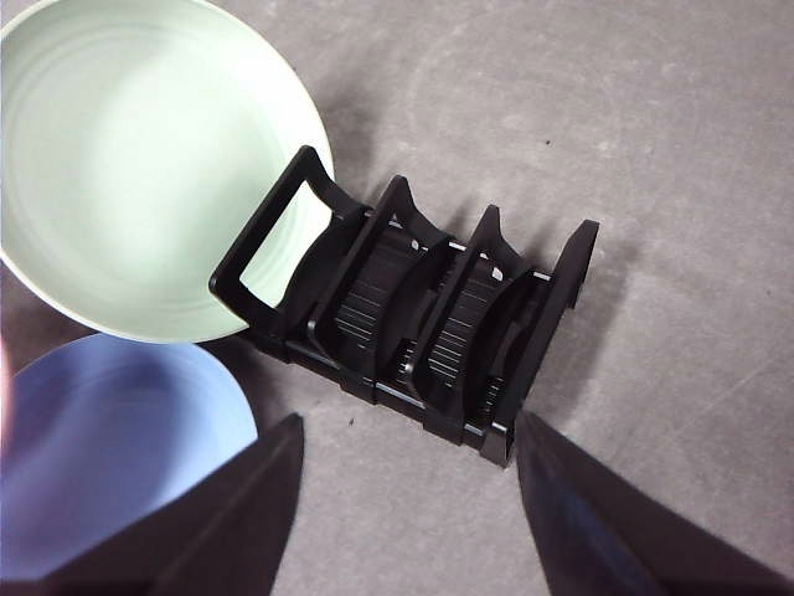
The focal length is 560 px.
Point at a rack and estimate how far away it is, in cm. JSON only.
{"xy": [434, 328], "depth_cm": 27.0}
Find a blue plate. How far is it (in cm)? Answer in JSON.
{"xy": [122, 422], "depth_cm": 34.9}
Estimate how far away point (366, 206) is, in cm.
37.0
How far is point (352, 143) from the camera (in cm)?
42.8
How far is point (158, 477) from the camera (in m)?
0.331
